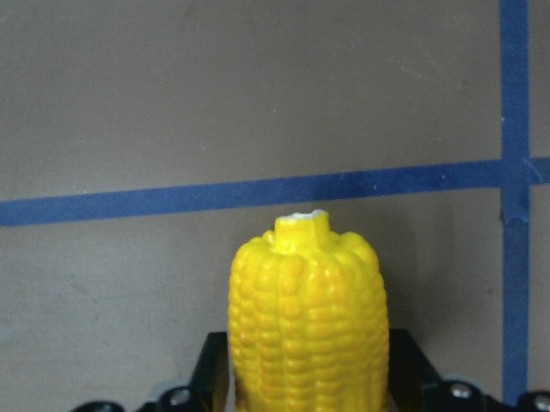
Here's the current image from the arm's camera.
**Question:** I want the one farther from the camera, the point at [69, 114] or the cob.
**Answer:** the point at [69, 114]

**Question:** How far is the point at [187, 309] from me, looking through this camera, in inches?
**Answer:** 6.2 inches

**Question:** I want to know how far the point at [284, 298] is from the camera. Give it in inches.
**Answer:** 4.4 inches

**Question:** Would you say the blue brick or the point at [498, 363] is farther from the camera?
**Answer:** not in view

